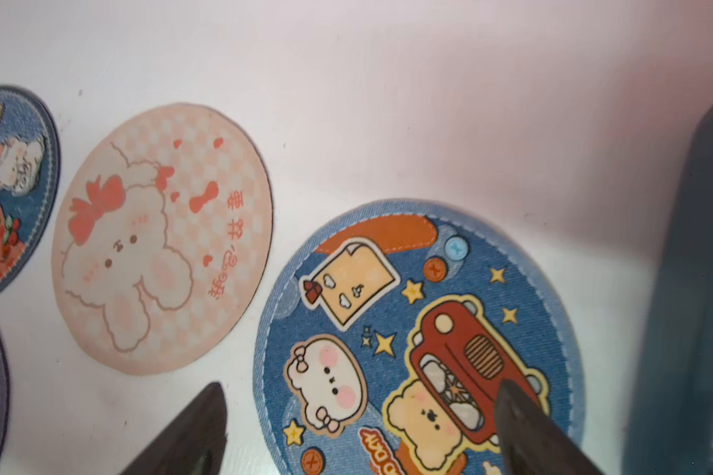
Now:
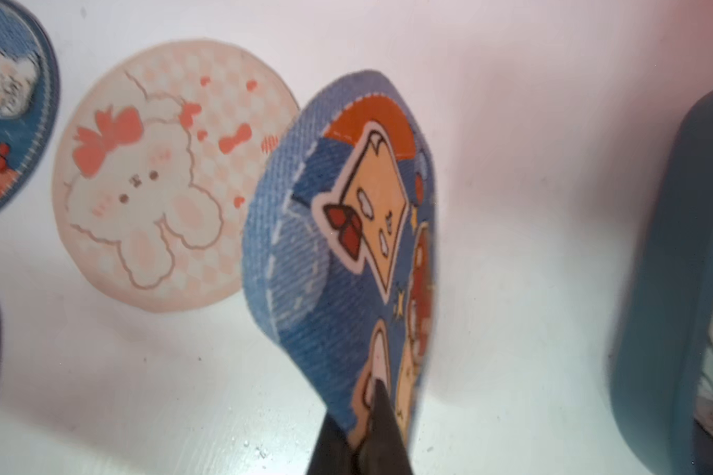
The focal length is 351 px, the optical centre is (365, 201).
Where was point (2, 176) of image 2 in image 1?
[14, 248]
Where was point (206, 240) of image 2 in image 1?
[178, 301]
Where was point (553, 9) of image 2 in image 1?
[528, 19]
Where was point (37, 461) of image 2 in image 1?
out of view
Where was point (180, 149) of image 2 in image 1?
[155, 211]
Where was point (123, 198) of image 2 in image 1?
[107, 262]
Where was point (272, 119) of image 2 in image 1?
[237, 173]
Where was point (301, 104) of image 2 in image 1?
[263, 155]
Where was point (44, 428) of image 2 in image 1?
out of view
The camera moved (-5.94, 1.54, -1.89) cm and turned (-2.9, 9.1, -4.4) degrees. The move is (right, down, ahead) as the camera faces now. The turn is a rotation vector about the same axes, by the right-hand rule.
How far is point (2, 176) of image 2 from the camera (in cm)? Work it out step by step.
In image 1: (14, 248)
Lens distortion: small
With the camera's turn undone = (14, 248) rotated by (2.9, -9.1, 4.4) degrees = (-121, 203)
Shift in x = -121 − 2 = -123 px
Pixels from centre = -121 − 365 = -486 px
Depth = (focal length × move right − pixels from centre × move ahead) ÷ shift = (351 × (-5.94) − (-486) × (-1.89)) ÷ (-123) = (-2084.94 − 918.54) ÷ (-123) = -3003.48 ÷ (-123) = 24.4 cm
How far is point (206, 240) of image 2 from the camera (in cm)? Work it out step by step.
In image 1: (178, 301)
Lens distortion: small
With the camera's turn undone = (178, 301) rotated by (2.9, -9.1, 4.4) degrees = (95, 274)
Shift in x = 95 − 206 = -111 px
Pixels from centre = 95 − 365 = -270 px
Depth = (focal length × move right − pixels from centre × move ahead) ÷ shift = (351 × (-5.94) − (-270) × (-1.89)) ÷ (-111) = (-2084.94 − 510.3) ÷ (-111) = -2595.24 ÷ (-111) = 23.4 cm
